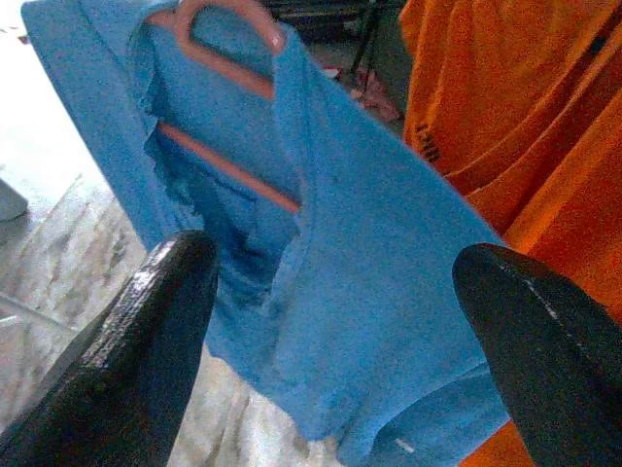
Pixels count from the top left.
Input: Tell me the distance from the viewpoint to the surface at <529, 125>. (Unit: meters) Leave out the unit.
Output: 0.274
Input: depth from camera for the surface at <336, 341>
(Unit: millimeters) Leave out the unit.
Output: 298
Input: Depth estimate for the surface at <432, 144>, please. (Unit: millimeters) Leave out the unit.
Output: 404
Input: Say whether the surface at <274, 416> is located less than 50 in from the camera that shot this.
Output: yes
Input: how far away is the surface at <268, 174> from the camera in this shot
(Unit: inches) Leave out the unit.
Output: 8.4
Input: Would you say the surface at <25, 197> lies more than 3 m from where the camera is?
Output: no
